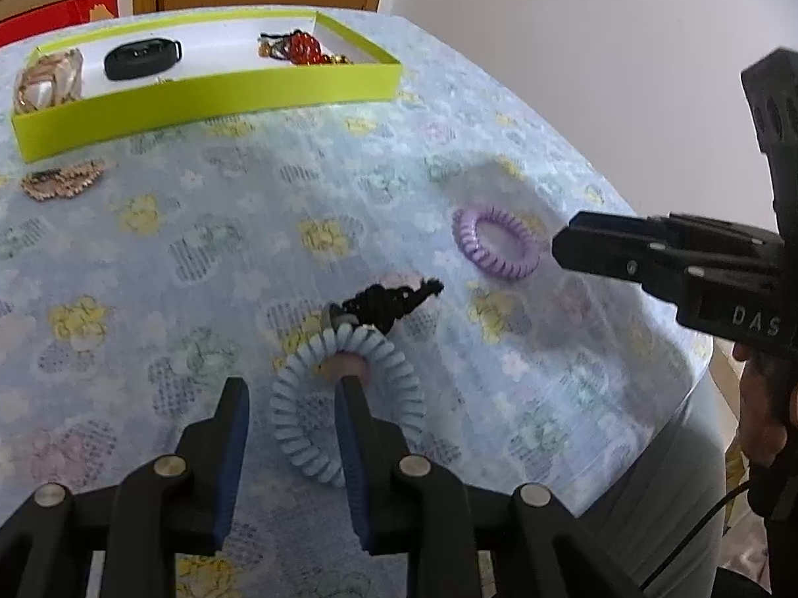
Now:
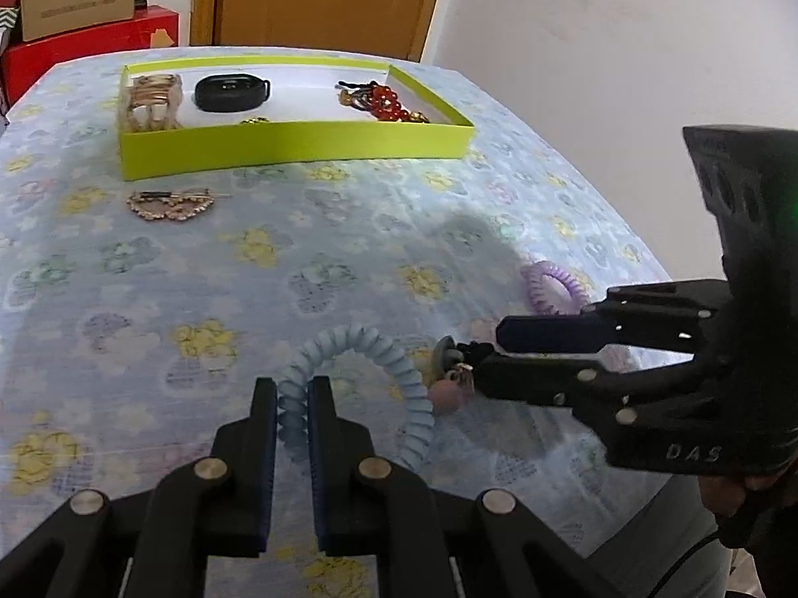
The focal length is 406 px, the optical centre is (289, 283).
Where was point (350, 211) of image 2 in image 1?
[250, 166]
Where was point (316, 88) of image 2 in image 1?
[234, 44]
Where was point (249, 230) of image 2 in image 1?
[136, 198]
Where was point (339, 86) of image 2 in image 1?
[260, 39]
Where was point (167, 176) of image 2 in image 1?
[65, 153]
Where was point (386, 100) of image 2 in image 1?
[306, 47]
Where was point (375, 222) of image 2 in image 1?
[277, 174]
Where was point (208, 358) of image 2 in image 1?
[78, 338]
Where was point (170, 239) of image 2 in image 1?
[58, 218]
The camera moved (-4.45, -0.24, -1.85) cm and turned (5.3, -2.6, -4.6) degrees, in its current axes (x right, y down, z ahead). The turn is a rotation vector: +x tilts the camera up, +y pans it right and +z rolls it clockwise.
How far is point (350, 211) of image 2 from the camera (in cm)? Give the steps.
Match in image 1: (250, 166)
Lens distortion: small
Corrected for the turn = (250, 166) rotated by (-5.3, 2.6, 4.6) degrees = (277, 204)
Shift in x = 277 − 350 = -73 px
Pixels from centre = 277 − 289 = -12 px
Depth = (focal length × move right − pixels from centre × move ahead) ÷ shift = (406 × (-4.45) − (-12) × (-1.85)) ÷ (-73) = (-1806.7 − 22.2) ÷ (-73) = -1828.9 ÷ (-73) = 25.1 cm
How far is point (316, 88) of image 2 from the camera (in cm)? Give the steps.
Match in image 1: (234, 44)
Lens distortion: too large to triangulate
Estimated depth ≈ 37.8 cm
